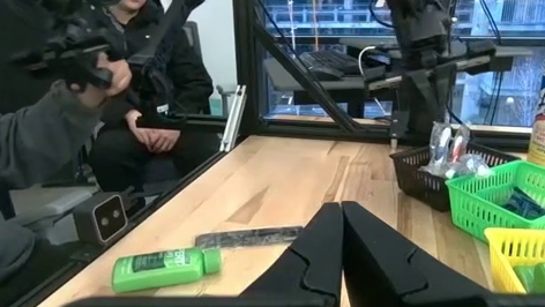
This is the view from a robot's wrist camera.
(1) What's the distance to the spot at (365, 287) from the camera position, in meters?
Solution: 0.075 meters
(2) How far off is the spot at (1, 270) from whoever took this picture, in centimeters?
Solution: 43.8 centimeters
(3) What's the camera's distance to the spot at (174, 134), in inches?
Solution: 38.3 inches
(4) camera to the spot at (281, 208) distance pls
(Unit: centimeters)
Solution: 52.6 centimeters
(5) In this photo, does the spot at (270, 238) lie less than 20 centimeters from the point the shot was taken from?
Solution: no
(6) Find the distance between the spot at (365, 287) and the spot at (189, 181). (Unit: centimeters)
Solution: 57.8 centimeters
